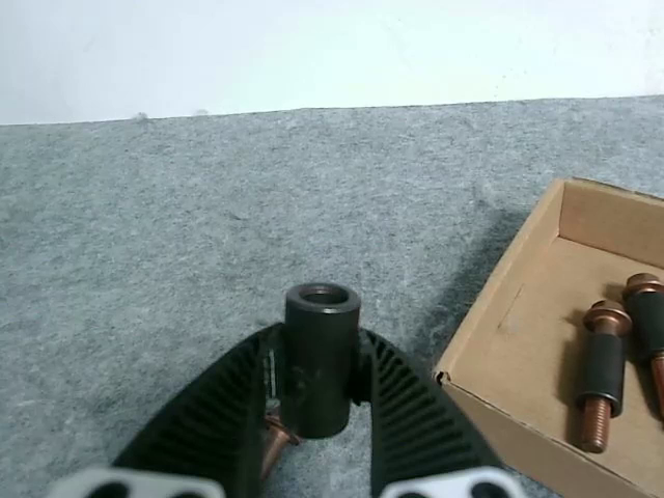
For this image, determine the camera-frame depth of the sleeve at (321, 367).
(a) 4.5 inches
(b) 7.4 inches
a
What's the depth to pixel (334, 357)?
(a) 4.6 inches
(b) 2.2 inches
a
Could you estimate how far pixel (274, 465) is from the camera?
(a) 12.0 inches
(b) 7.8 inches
b
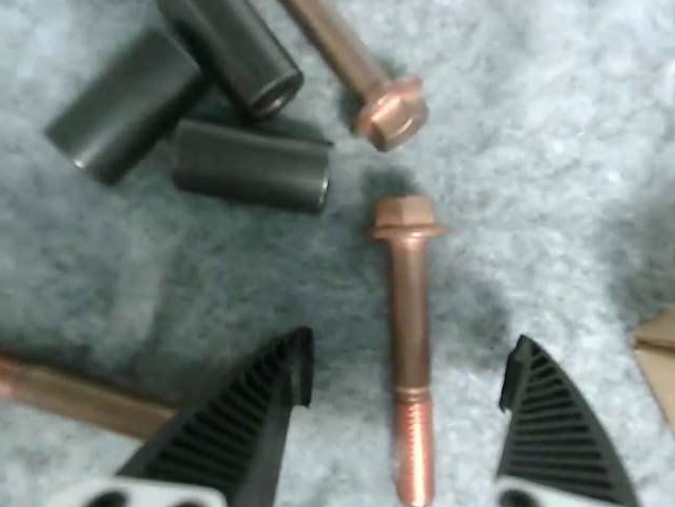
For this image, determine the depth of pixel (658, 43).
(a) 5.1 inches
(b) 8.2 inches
a
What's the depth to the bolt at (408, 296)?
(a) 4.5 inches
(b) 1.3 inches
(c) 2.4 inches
a
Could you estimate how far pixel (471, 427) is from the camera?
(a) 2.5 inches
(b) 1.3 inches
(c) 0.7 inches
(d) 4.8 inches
d
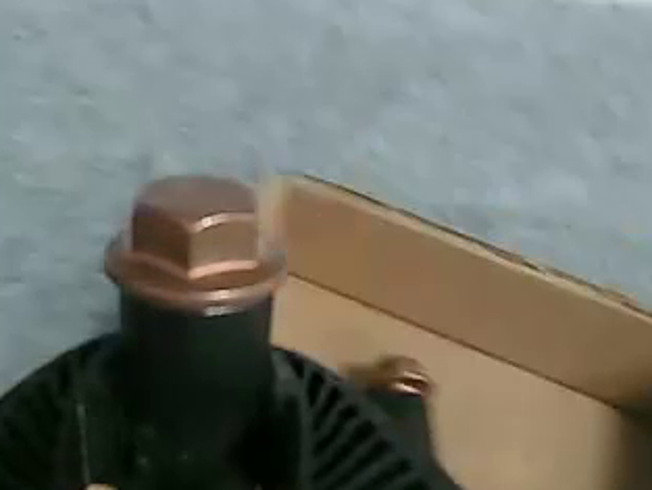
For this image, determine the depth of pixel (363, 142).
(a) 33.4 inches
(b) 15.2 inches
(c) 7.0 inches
b
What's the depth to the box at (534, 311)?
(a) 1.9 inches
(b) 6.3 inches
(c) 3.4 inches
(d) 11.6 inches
d
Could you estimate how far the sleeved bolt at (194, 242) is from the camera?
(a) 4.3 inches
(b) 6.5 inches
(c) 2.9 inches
a
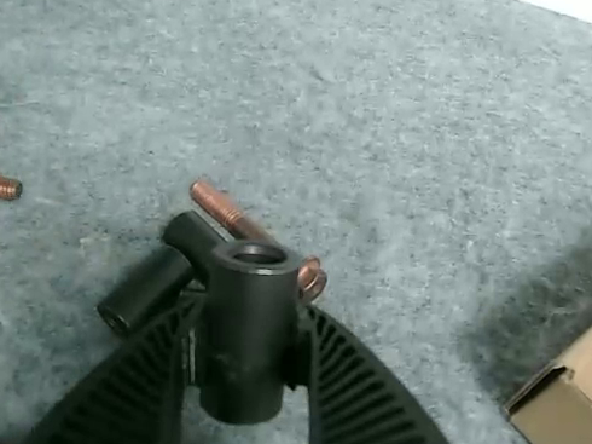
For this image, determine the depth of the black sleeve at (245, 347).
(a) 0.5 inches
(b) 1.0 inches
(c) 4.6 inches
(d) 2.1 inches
c
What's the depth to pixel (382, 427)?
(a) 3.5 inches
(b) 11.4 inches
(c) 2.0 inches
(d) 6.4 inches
a
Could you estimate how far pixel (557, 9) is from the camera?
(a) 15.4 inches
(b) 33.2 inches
a
